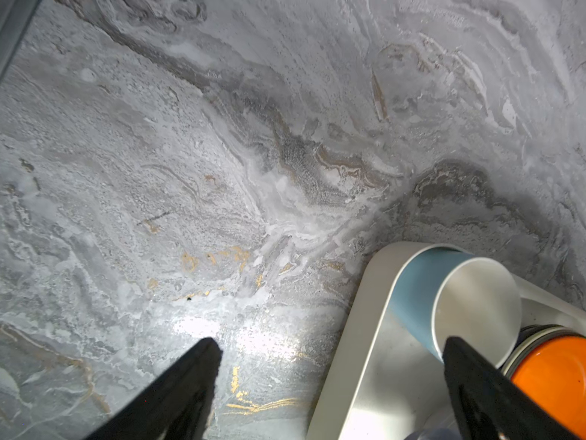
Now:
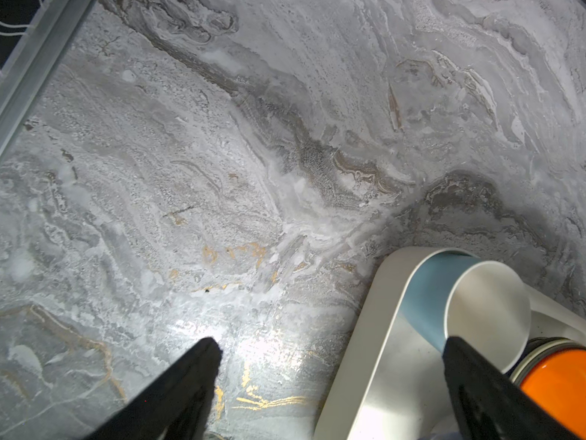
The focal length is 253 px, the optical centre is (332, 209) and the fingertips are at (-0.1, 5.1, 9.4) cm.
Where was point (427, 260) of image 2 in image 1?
[415, 257]
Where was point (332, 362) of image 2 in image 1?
[323, 362]
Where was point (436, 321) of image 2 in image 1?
[424, 320]
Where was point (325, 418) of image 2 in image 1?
[317, 419]
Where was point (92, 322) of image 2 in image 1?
[69, 338]
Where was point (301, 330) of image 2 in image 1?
[289, 332]
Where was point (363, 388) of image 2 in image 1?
[353, 387]
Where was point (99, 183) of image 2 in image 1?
[64, 193]
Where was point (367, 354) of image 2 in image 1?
[357, 354]
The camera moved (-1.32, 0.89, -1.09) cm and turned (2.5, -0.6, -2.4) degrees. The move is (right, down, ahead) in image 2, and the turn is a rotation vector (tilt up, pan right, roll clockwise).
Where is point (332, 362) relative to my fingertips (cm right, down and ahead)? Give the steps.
Same point in image 1: (323, 362)
Lens distortion: small
Corrected for the turn = (323, 362) rotated by (-2.5, 0.6, 2.4) degrees = (319, 377)
Disparity in y = 377 - 362 = 15 px
Pixels from centre = 377 - 209 = 168 px
Depth = (focal length * move down - pixels from centre * move ahead) / disparity = (253 * 0.89 - 168 * (-1.09)) / 15 = (225.17 - (-183.12)) / 15 = 408.29 / 15 = 27.2 cm
Right of the camera ≈ 0.0 cm
Down from the camera ≈ 15.4 cm
Offset = (right, down, depth) - fingertips = (0.0, 15.4, 27.2) - (-0.1, 5.1, 9.4) = (0.1, 10.3, 17.8) cm
Between the fingers? no
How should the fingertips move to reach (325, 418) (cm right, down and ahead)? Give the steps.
Same point in image 1: (317, 419)
Lens distortion: small
Corrected for the turn = (317, 419) rotated by (-2.5, 0.6, 2.4) degrees = (310, 437)
Disparity in y = 437 - 418 = 19 px
Pixels from centre = 437 - 209 = 228 px
Depth = (focal length * move down - pixels from centre * move ahead) / disparity = (253 * 0.89 - 228 * (-1.09)) / 19 = (225.17 - (-248.52)) / 19 = 473.69 / 19 = 24.9 cm
Right of the camera ≈ -0.7 cm
Down from the camera ≈ 19.3 cm
Offset = (right, down, depth) - fingertips = (-0.7, 19.3, 24.9) - (-0.1, 5.1, 9.4) = (-0.6, 14.2, 15.5) cm
Between the fingers? no
